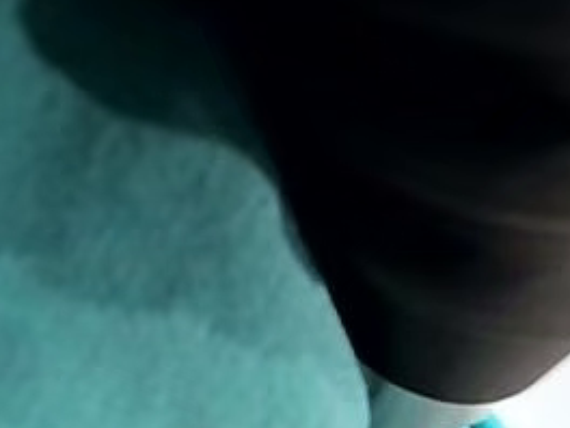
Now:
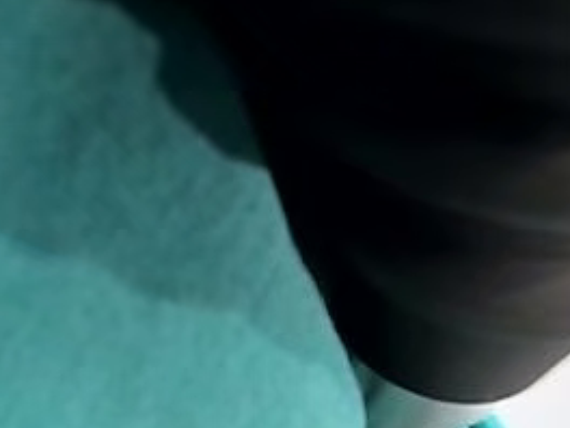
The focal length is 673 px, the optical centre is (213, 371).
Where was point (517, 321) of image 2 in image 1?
on the gripper
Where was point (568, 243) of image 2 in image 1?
on the gripper
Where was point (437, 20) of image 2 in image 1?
on the gripper
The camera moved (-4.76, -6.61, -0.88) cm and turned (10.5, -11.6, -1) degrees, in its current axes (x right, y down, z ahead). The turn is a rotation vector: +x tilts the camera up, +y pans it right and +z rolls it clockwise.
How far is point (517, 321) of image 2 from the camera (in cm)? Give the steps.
Match in image 1: it moves with the camera, so can't triangulate
Estimated depth ≈ 8.4 cm
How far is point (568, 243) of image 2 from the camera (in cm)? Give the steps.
Match in image 1: it moves with the camera, so can't triangulate
Estimated depth ≈ 7.6 cm
